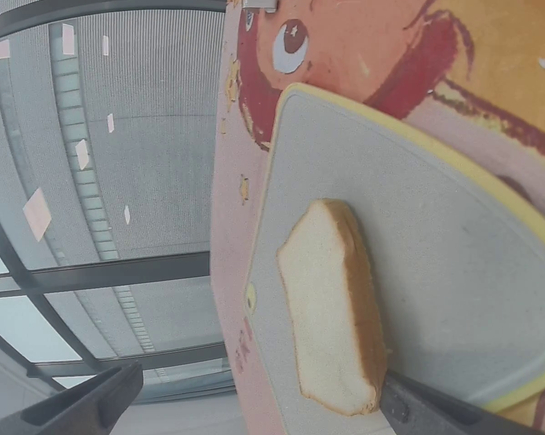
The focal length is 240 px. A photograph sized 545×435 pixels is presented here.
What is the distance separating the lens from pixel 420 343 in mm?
72

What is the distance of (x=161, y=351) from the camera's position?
209.6cm

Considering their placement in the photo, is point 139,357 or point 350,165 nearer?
point 350,165

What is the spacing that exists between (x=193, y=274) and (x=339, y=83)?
152.9cm

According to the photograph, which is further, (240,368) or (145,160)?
(145,160)

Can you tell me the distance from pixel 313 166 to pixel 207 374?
327.2 cm

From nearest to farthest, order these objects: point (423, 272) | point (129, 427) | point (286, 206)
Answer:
point (423, 272), point (286, 206), point (129, 427)

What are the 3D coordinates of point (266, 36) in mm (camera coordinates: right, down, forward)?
(-3, -171, 197)

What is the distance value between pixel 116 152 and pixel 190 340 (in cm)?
197.6

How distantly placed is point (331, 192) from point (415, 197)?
51 millimetres

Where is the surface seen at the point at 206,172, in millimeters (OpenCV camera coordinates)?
(-356, -255, 1273)

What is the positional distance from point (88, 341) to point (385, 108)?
2.64m

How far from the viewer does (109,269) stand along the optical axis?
1.31 m

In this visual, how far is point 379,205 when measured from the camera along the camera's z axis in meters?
0.10

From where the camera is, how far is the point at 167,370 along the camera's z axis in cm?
224.0

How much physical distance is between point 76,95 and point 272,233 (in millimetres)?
1218

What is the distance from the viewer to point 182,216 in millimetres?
1383

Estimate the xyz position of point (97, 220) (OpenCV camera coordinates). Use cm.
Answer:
(-101.3, -1.3, 117.3)

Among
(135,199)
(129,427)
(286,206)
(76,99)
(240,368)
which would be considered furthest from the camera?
(129,427)

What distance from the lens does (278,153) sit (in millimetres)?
186

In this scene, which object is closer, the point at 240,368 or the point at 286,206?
the point at 286,206

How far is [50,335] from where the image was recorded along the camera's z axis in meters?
1.42

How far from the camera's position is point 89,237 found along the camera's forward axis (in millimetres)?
1207
